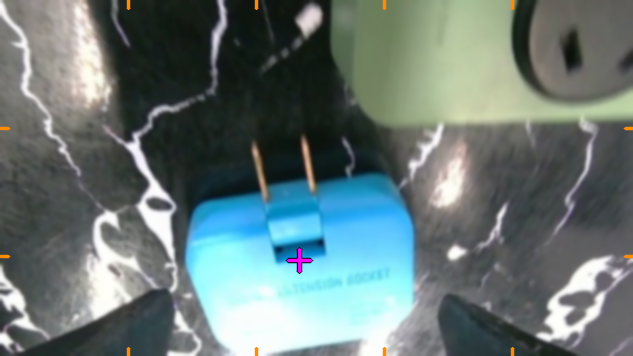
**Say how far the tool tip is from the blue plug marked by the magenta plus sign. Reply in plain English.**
Something like 0.8 inches.

